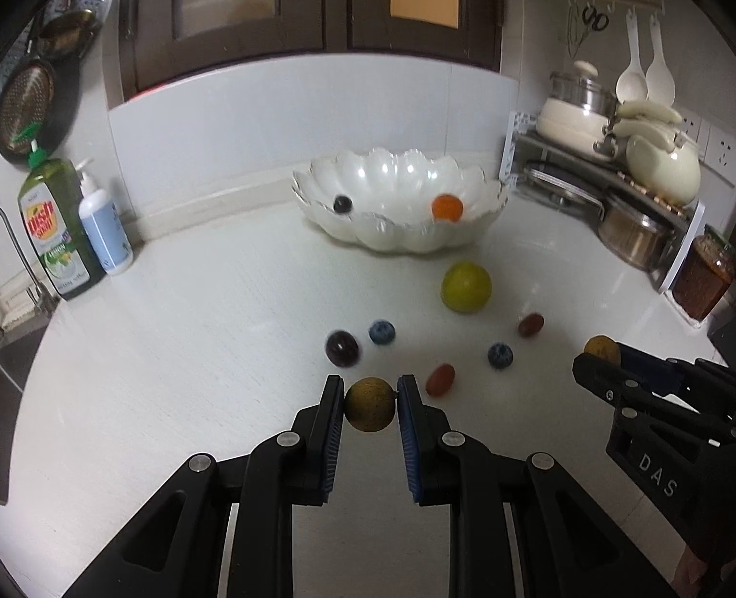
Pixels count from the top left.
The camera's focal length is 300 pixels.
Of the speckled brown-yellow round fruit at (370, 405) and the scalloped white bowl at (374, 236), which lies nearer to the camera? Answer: the speckled brown-yellow round fruit
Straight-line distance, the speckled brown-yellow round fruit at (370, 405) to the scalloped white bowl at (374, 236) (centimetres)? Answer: 21.5 cm
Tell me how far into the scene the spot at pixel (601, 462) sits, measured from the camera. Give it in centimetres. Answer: 15.2 cm
